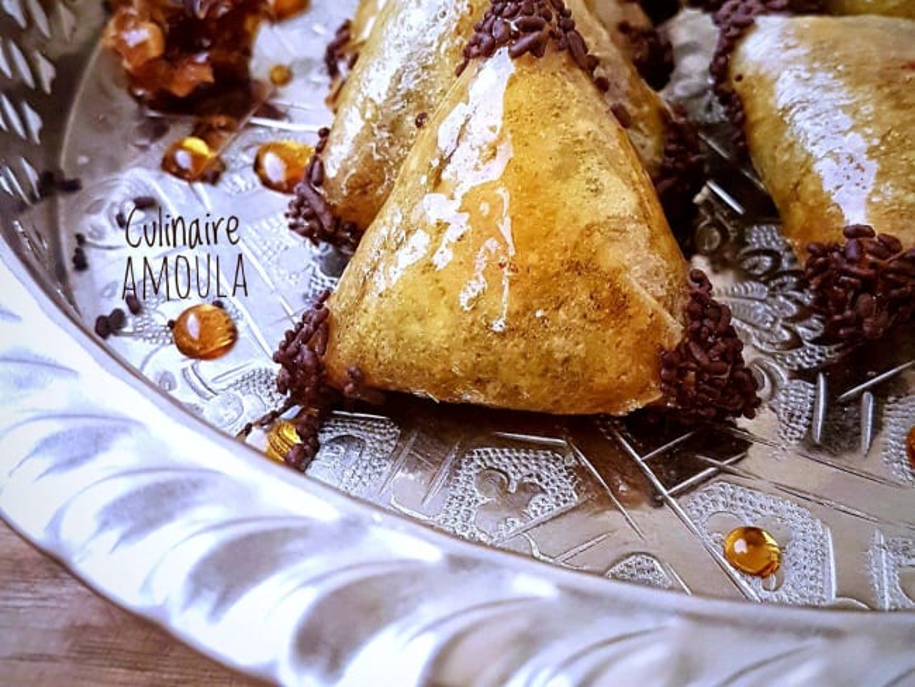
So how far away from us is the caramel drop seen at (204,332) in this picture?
0.230m
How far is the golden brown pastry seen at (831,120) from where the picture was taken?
0.229m
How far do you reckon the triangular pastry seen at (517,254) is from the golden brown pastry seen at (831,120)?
0.058m
